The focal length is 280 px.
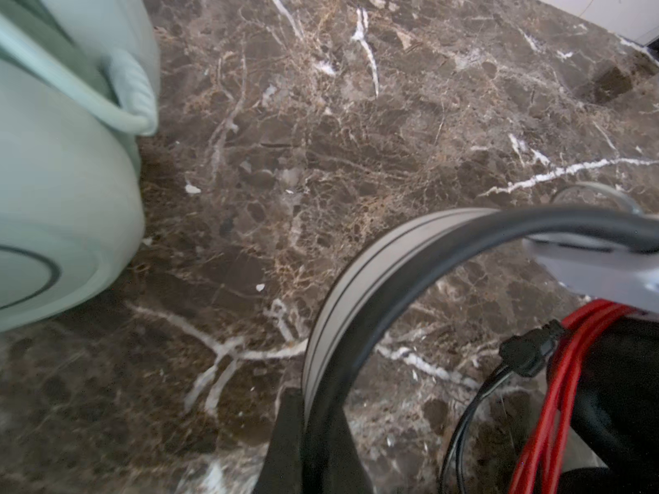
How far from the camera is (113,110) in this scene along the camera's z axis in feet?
0.197

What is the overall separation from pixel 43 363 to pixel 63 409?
18mm

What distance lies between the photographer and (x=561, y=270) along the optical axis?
9.1cm

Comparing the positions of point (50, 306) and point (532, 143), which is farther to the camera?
point (532, 143)

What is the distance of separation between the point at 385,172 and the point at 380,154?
0.012 m

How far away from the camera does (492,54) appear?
254 mm

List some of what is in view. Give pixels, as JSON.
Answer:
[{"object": "headband", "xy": [329, 320]}]

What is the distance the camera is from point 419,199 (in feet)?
0.604

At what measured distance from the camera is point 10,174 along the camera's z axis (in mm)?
45

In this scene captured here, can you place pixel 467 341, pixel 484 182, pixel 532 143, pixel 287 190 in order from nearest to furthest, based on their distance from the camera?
pixel 287 190, pixel 467 341, pixel 484 182, pixel 532 143

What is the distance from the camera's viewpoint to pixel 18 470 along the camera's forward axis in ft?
0.290

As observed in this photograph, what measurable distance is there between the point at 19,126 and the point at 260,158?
10.9cm

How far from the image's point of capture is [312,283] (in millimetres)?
144

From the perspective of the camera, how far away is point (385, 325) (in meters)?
0.063

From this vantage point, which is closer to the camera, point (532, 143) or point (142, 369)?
point (142, 369)

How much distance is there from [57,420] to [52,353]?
23 mm

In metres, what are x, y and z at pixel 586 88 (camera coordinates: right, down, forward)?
(0.255, -0.148, 0.298)

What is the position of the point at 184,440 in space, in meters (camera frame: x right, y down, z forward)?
(-0.059, 0.074, 0.109)
